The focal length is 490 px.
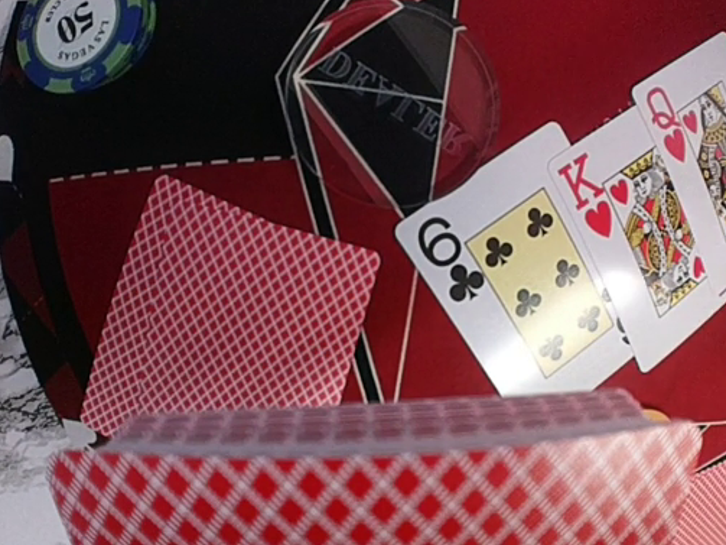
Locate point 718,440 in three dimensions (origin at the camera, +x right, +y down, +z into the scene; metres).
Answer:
(0.161, 0.075, 0.171)

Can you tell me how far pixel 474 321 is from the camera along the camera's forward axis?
14.9 cm

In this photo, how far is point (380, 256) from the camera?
0.468ft

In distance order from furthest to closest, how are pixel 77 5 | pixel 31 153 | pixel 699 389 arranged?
pixel 699 389, pixel 31 153, pixel 77 5

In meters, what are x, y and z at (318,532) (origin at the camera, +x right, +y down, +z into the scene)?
(-0.004, 0.024, 0.040)

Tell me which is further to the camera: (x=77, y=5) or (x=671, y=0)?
(x=671, y=0)

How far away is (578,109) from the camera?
0.141 metres

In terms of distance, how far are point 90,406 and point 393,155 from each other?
12.6 centimetres

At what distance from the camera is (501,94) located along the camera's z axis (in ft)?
0.453

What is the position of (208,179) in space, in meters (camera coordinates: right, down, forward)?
(-0.044, -0.027, 0.134)

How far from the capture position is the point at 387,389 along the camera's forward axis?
150 mm

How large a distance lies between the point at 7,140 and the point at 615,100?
19.9 cm

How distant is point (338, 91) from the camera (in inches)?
5.08

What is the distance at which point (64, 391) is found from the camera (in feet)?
0.460

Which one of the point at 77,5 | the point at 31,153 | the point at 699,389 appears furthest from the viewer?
the point at 699,389

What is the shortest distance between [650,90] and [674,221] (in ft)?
0.157

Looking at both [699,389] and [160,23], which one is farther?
[699,389]

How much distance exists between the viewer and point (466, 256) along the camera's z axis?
14.5 cm

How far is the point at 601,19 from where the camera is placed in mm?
136

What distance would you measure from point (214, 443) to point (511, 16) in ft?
0.477

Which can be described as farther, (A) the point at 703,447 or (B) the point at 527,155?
(A) the point at 703,447

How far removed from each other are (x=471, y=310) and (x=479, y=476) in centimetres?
11.2

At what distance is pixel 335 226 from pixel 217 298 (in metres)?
0.041
